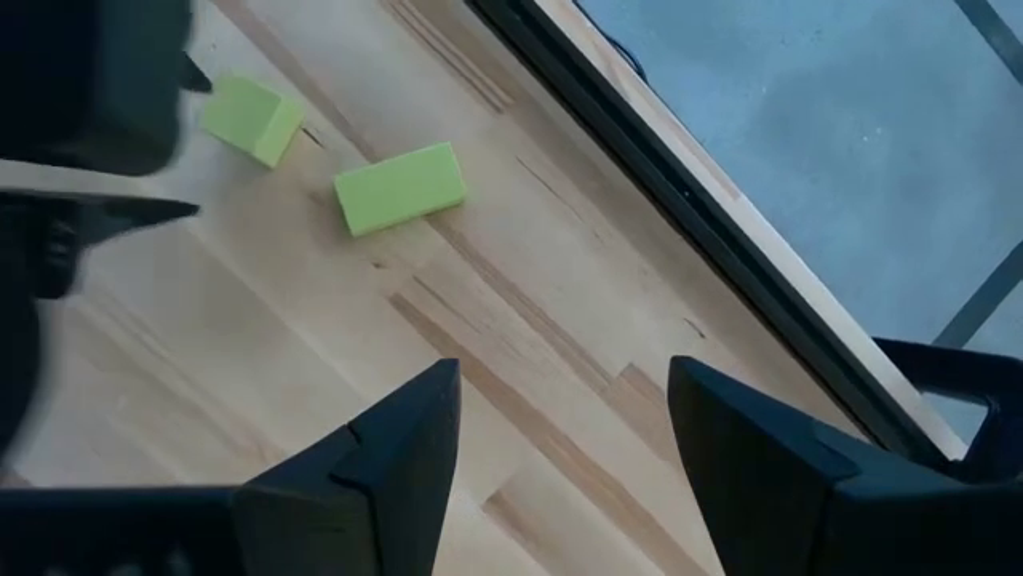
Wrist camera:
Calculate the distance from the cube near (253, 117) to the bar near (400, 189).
About 7.2 centimeters.
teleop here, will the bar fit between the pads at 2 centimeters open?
No.
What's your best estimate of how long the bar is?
About 6.0 centimeters.
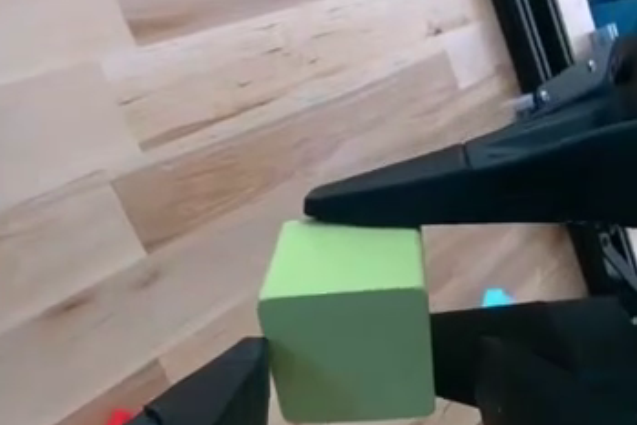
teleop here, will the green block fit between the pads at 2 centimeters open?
No.
